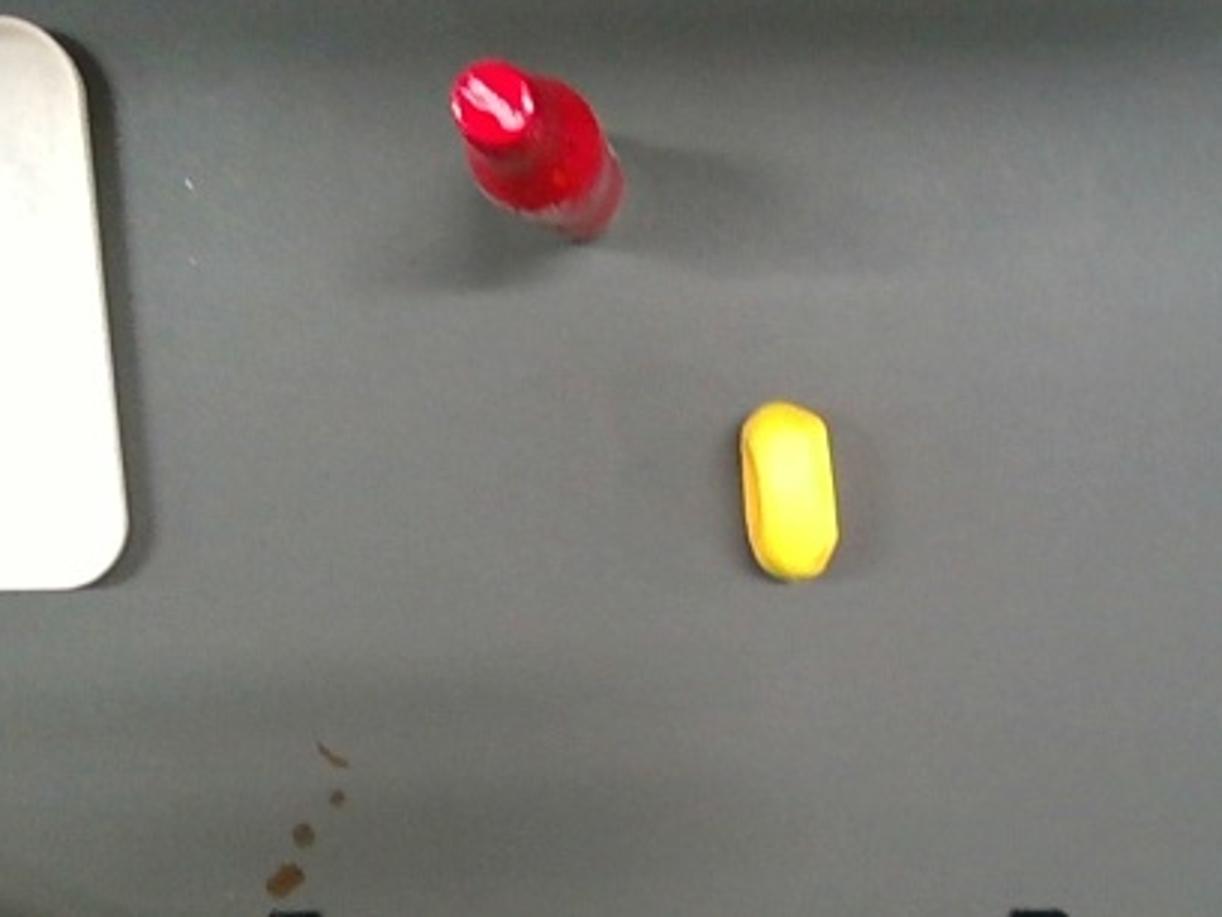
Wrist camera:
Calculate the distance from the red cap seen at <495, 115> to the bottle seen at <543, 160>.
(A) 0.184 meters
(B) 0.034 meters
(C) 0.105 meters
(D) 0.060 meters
B
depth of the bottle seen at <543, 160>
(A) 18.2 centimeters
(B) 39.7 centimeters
B
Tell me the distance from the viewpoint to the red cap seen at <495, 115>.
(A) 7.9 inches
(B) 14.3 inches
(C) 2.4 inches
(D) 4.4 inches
B
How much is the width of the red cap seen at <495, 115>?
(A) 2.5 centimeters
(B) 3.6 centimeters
A
